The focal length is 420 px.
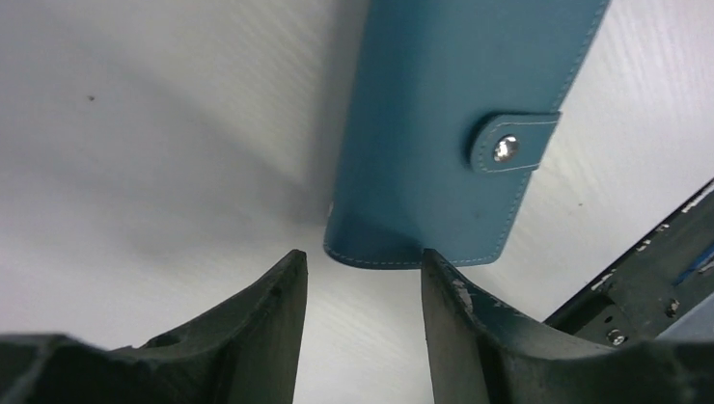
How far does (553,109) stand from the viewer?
136 millimetres

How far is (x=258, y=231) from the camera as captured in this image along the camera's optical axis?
0.509 ft

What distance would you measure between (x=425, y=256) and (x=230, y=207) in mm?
69

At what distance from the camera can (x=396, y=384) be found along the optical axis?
237 mm

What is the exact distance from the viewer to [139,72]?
11.7 centimetres

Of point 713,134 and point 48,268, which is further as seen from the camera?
point 713,134

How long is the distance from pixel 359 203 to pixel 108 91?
7.9cm

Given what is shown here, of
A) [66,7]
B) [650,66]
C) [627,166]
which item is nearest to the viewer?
[66,7]

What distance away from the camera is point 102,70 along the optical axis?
11.4 centimetres

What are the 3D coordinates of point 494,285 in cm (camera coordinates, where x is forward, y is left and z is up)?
(21.9, -7.3, -4.5)

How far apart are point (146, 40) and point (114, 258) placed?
0.07 metres

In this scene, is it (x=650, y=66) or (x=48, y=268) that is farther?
(x=650, y=66)

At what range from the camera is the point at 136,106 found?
0.12 m

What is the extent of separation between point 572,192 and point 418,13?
0.14 m

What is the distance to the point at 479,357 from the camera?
6.9cm

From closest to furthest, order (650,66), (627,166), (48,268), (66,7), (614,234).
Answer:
(66,7) → (48,268) → (650,66) → (627,166) → (614,234)

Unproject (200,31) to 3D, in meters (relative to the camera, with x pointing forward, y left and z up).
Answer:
(0.116, 0.043, 0.047)

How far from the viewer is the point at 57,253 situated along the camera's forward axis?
0.443 ft

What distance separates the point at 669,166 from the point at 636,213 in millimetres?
30

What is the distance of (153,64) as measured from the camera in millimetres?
117

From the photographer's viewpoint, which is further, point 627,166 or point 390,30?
point 627,166

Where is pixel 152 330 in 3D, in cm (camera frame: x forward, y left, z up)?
(16.3, 7.9, -5.0)
